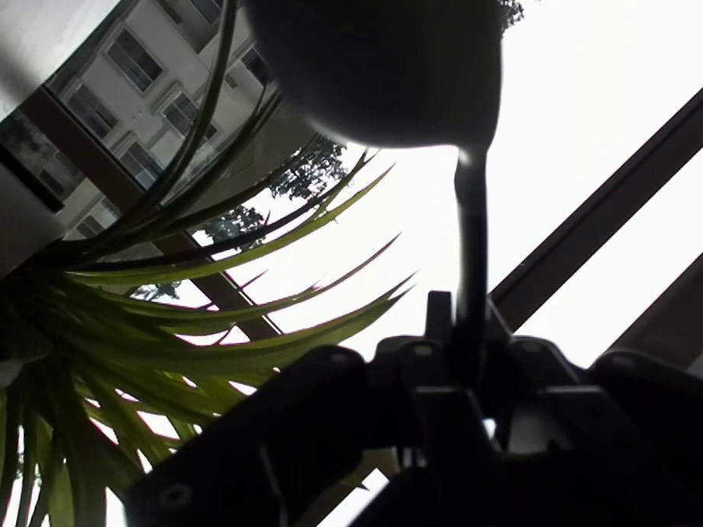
Tell me the distance between the camera and the spot at x=159, y=478. Give it in inches. Answer in a sentence. -> The camera is separated from the spot at x=159, y=478 by 3.4 inches.
Tell me the distance between the camera and the spot at x=122, y=188. Give it in inches. Answer in a sentence. -> The camera is separated from the spot at x=122, y=188 by 33.1 inches.
Tell me the distance between the camera and the spot at x=509, y=278. Give it in inches. Answer in a sentence. -> The camera is separated from the spot at x=509, y=278 by 43.1 inches.
Tell me the distance between the camera and the spot at x=77, y=415. Give it in inches. Answer in a sentence. -> The camera is separated from the spot at x=77, y=415 by 11.7 inches.
